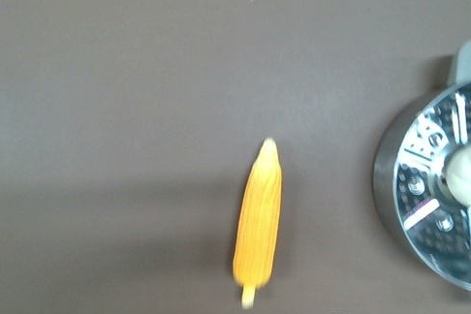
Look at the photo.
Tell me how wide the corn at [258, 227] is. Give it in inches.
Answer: 1.8 in
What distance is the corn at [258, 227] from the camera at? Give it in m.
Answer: 0.443 m
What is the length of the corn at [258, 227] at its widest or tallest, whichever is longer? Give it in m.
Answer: 0.215 m
